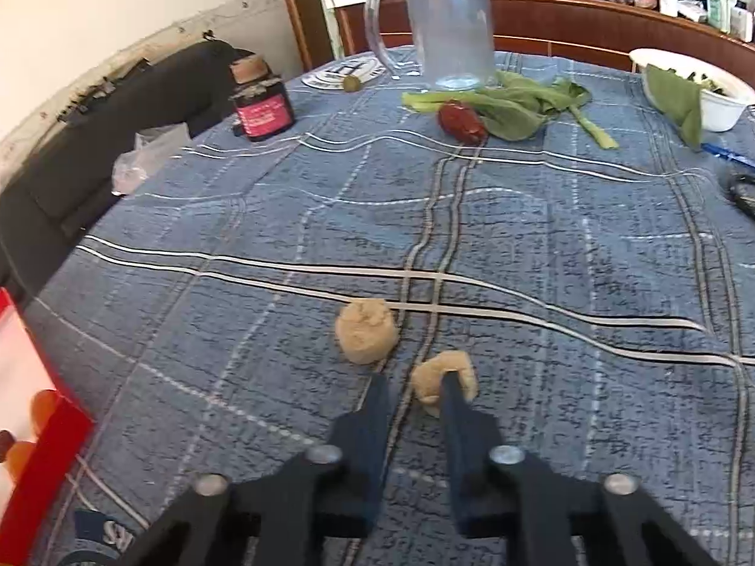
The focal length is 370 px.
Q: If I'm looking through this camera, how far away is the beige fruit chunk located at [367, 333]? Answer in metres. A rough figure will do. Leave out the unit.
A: 0.15
